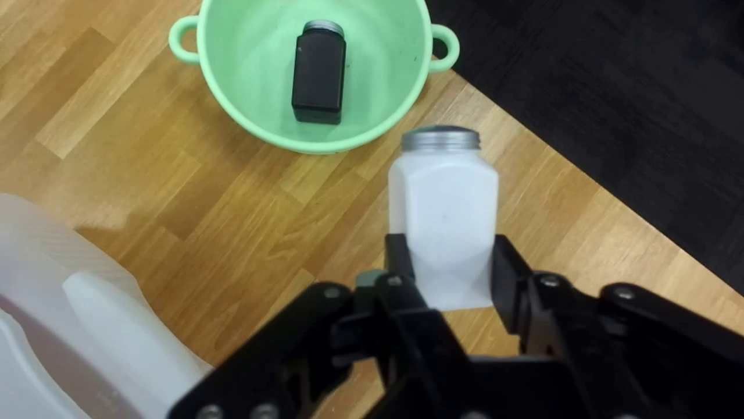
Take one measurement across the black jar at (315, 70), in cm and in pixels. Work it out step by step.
Actual span ≈ 3.5 cm
Opposite edges: (294, 69), (344, 73)
Span in the image = √((344 − 294)² + (73 − 69)²) = 50 px
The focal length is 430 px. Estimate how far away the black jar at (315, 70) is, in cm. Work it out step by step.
Depth = focal length × actual span ÷ span in the image = 430 × 3.5 ÷ 50 = 30.1 cm
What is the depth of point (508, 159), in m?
0.346
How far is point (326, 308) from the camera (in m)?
0.111
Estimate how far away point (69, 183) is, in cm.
31.8
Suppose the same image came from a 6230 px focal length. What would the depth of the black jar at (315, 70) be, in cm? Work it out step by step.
Depth = focal length × actual span ÷ span in the image = 6230 × 3.5 ÷ 50 = 436.1 cm
